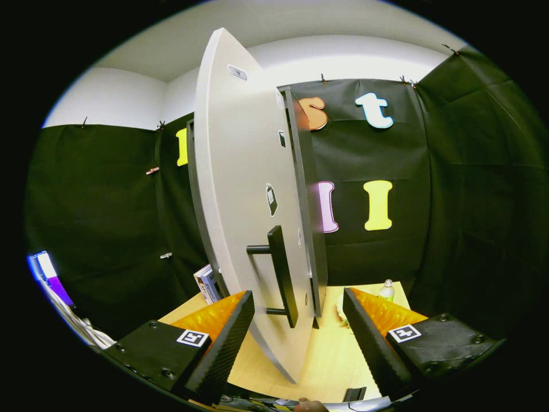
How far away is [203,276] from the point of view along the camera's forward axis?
710mm

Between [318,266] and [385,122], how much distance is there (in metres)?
0.84

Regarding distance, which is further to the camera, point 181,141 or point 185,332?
point 181,141

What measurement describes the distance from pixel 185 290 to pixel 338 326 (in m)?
1.09

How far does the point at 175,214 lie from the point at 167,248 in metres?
0.27

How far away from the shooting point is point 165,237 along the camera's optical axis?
111.7 centimetres

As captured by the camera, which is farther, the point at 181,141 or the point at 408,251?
the point at 181,141

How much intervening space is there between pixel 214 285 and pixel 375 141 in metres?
1.08

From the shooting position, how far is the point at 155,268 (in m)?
0.99

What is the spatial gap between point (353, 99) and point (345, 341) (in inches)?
47.84

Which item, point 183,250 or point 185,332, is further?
point 183,250

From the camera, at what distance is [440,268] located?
657mm

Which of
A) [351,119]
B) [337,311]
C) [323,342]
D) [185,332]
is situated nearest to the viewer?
[185,332]

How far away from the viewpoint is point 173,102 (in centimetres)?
106.3

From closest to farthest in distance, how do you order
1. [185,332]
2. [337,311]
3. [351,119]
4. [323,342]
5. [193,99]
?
1. [185,332]
2. [323,342]
3. [337,311]
4. [351,119]
5. [193,99]

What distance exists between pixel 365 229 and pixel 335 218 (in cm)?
17.2

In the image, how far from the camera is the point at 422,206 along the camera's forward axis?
29.19 inches

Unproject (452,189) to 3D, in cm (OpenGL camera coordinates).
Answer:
(85.8, 10.8, -60.1)

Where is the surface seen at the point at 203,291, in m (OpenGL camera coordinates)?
(-0.338, -0.439, -0.735)

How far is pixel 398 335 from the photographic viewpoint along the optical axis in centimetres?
5.3

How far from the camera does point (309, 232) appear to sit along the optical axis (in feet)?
1.49

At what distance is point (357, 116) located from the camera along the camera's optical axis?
768mm

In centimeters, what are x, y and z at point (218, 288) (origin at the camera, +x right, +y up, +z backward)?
(-26.8, -42.3, -75.1)
